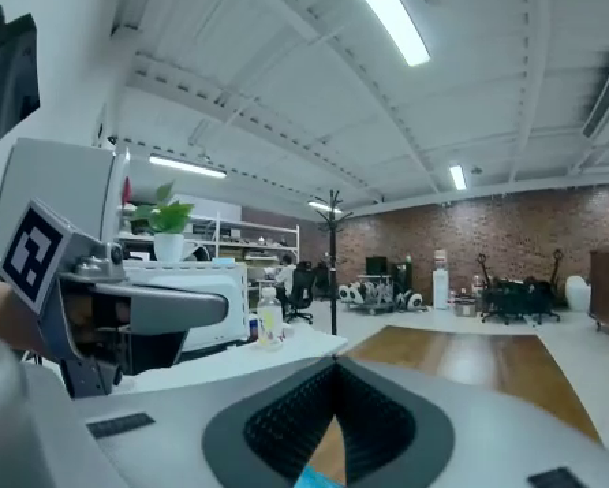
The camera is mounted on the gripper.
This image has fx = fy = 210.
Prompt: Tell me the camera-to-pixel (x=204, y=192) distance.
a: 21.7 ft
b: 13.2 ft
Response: b

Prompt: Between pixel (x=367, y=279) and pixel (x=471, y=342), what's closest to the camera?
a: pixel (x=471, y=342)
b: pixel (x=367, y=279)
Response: a

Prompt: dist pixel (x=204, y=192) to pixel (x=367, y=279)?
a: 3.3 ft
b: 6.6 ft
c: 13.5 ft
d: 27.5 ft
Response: c

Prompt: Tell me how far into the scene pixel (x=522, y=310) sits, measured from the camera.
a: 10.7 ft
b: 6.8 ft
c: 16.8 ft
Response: b

